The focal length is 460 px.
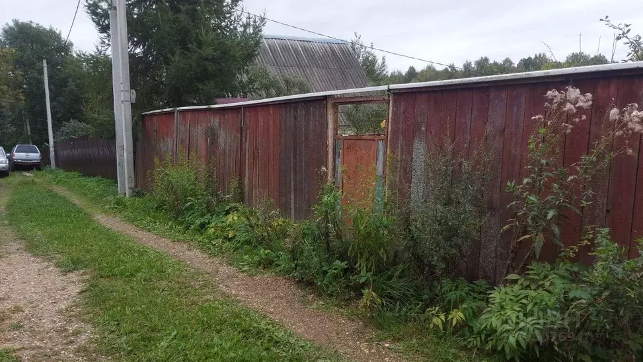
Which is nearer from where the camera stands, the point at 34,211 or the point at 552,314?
the point at 552,314

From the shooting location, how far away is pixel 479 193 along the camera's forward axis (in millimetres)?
4105

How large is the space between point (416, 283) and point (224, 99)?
8688mm

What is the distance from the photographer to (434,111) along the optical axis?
4.61 meters

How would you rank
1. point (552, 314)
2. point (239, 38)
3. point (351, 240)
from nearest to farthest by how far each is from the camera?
point (552, 314)
point (351, 240)
point (239, 38)

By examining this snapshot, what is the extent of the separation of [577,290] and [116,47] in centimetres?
1087

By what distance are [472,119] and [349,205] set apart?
1.44 m

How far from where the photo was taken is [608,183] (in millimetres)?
3444

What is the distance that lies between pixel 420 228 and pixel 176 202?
5747 mm

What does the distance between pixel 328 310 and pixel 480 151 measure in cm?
204

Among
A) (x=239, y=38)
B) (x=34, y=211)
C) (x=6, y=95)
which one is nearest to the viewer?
(x=34, y=211)

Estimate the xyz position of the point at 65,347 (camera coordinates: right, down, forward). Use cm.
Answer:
(-199, 129, 357)

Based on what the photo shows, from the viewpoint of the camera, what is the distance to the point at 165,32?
439 inches

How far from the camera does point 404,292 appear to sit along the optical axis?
4.30 metres

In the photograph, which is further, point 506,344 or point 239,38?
point 239,38

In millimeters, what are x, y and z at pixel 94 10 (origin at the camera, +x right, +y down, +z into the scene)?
(-5811, -4362, 11827)

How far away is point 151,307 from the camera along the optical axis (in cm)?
426

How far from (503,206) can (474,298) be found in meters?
0.85

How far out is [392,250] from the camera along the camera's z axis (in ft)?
14.7

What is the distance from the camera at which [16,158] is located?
22.9 m

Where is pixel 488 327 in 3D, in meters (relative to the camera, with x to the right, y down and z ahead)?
(1.21, 1.06, 3.33)

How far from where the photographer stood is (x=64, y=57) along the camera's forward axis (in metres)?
30.6

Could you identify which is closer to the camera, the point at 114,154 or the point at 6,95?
the point at 114,154
